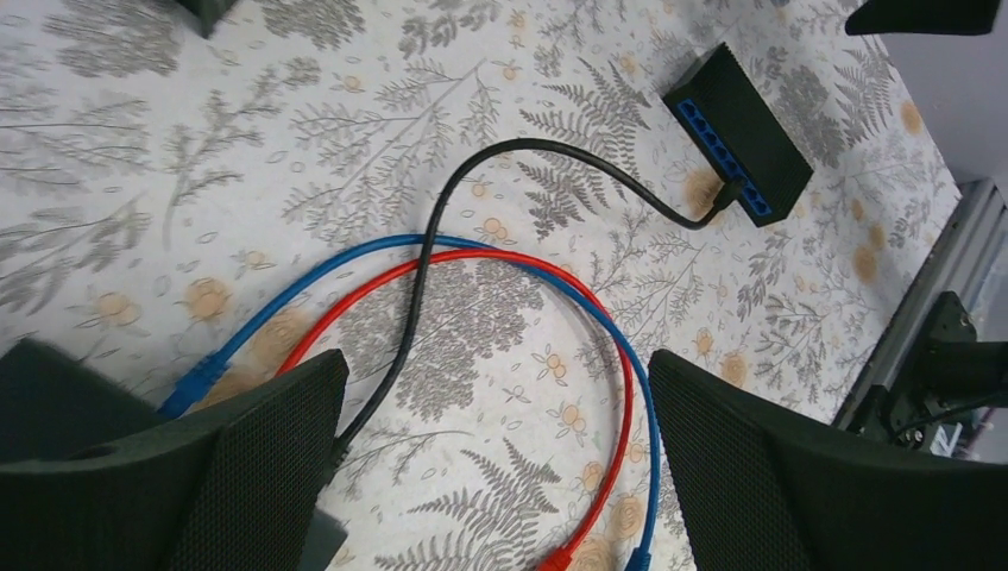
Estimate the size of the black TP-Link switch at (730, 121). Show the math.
Actual span ~ 14.2 cm
Edges: (690, 68), (793, 205)
Span in the image = sqrt((793 - 690)**2 + (205 - 68)**2) = 171 px
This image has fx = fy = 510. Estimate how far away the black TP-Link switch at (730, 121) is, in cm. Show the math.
Depth = focal length * actual span / span in the image = 510 * 14.2 / 171 = 42.4 cm
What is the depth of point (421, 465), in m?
0.289
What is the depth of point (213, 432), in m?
0.084
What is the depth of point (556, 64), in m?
0.366
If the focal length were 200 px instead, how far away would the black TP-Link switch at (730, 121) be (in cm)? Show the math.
Depth = focal length * actual span / span in the image = 200 * 14.2 / 171 = 16.6 cm
